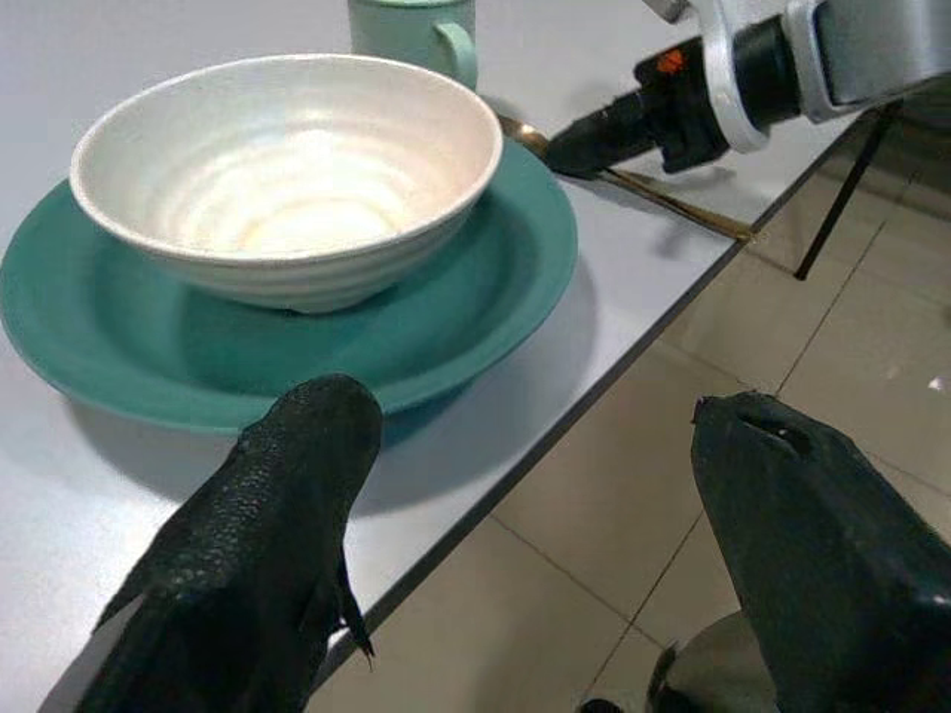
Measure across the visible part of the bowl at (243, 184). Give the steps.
Real size ≈ 13.4 cm
Edge pixels: (70, 184), (486, 184)
Size in the image = 486 - 70 = 416 px
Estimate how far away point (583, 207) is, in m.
0.31
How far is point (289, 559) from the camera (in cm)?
6.5
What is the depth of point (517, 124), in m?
0.37
